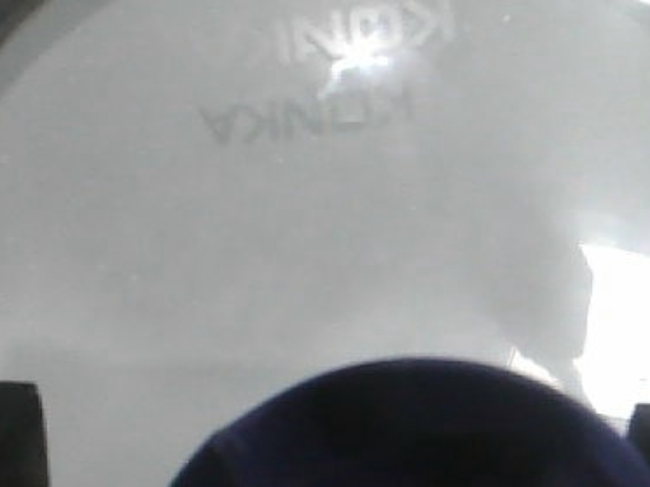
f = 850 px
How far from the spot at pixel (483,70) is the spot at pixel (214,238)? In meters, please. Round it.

0.05

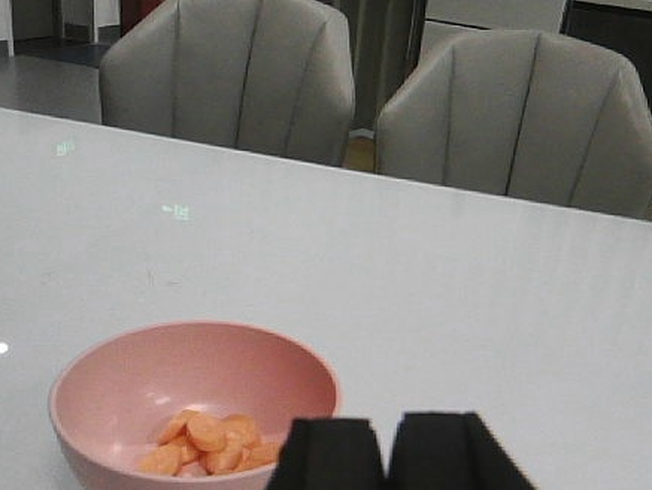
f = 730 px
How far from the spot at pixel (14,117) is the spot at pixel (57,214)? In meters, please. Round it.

0.35

